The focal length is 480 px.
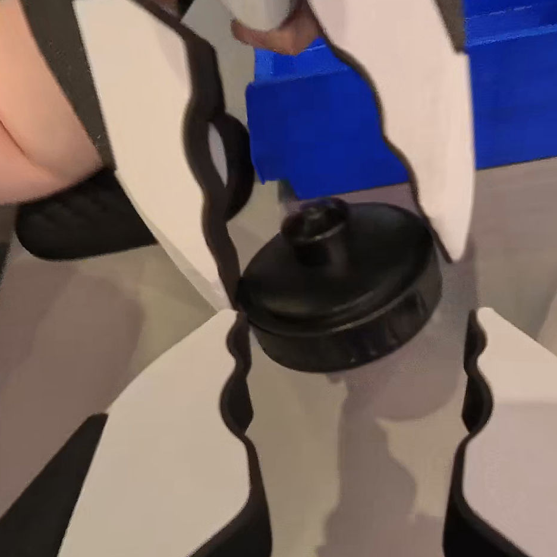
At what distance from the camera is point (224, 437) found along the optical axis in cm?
8.5

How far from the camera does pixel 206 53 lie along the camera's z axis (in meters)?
0.147

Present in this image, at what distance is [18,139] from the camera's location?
36.7 cm

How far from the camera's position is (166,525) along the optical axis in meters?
0.070

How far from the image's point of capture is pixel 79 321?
358 millimetres

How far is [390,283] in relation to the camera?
5.09 inches

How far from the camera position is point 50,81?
336 millimetres

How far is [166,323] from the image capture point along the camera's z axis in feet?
1.106

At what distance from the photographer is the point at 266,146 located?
0.319 m
